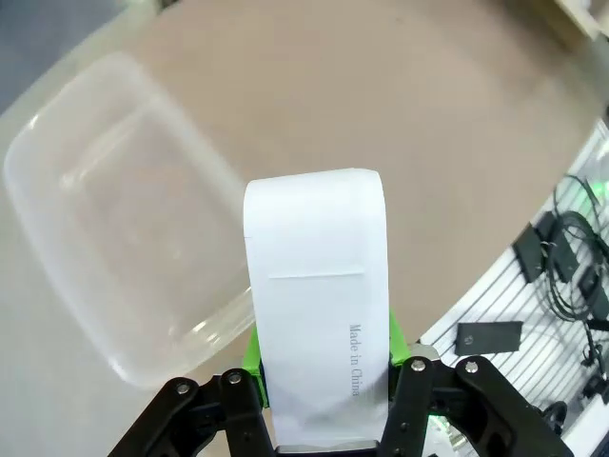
Of the surface at [421, 361] and the surface at [480, 152], the one in front from the camera's view is the surface at [421, 361].
Of the surface at [451, 45] and the surface at [203, 327], the one in front from the camera's view is the surface at [203, 327].
Of the surface at [407, 438] and the surface at [49, 194], the one in front from the camera's view is the surface at [407, 438].
The surface at [96, 421] sits 0.368 meters from the camera.
The 3D distance between the surface at [203, 327] and the surface at [407, 438] comes to 0.356 meters.
The surface at [421, 361] and the surface at [96, 421] sit about 0.475 meters from each other.
